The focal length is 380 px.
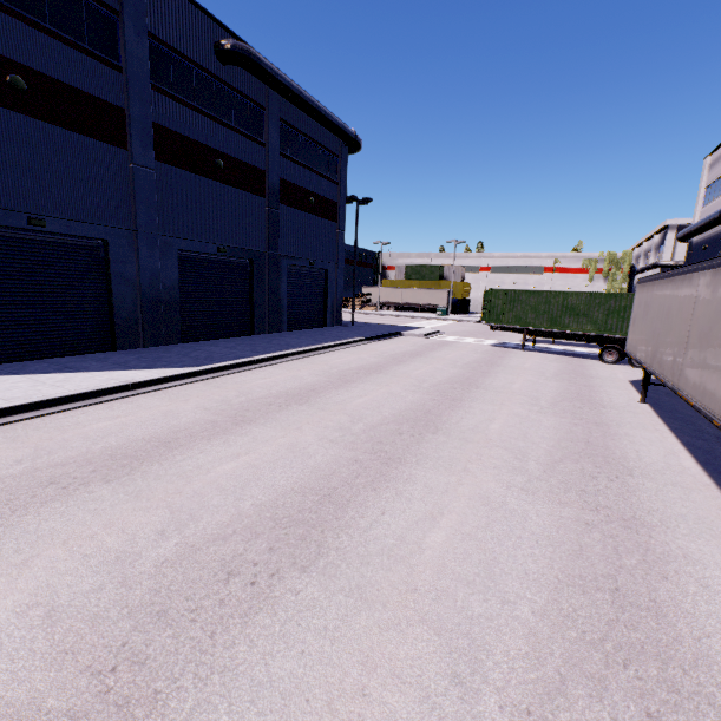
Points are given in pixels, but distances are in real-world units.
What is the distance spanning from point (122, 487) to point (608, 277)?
7361 centimetres

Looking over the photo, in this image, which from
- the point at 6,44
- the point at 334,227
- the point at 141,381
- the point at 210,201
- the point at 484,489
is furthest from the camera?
the point at 334,227

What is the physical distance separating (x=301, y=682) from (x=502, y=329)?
23.1 meters

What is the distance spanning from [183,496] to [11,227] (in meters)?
12.8

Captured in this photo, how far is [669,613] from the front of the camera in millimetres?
3868

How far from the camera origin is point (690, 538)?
5128 mm

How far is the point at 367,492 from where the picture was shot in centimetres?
595

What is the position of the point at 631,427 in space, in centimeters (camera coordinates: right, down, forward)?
(695, 172, 963)

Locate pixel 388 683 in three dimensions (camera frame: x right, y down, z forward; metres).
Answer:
(0.23, 2.63, 3.05)

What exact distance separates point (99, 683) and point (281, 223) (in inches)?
928

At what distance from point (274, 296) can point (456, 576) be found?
69.8 ft

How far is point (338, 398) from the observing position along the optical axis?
437 inches

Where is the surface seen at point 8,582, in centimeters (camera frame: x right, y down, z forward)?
(-364, 229, 390)

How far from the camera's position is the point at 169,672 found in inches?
121

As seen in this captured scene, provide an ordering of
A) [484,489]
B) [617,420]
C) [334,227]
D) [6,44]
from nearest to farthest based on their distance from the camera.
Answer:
[484,489] → [617,420] → [6,44] → [334,227]

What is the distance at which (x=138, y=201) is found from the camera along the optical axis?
50.9 feet

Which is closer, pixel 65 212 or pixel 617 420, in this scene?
pixel 617 420

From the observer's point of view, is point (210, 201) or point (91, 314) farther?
point (210, 201)

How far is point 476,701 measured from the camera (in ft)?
9.64

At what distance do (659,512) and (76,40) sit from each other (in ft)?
69.0

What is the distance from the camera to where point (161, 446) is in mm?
7295

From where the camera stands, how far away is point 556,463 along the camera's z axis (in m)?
7.33

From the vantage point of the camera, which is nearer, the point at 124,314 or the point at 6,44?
the point at 6,44
